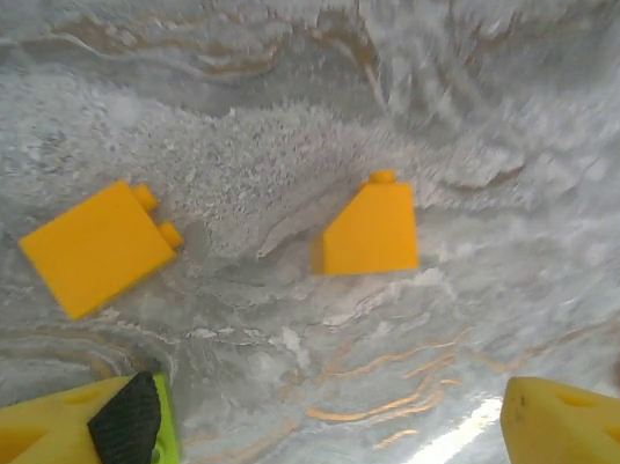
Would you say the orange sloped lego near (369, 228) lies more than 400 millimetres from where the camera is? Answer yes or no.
No.

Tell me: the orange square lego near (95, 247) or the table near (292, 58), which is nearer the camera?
The orange square lego.

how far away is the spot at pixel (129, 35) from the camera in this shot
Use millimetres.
~175 millimetres.

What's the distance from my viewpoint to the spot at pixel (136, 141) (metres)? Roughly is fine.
~0.17 metres.

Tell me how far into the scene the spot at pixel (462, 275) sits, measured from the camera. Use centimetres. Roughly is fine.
~18 centimetres.

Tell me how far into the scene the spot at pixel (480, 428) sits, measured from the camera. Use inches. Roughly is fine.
~7 inches.

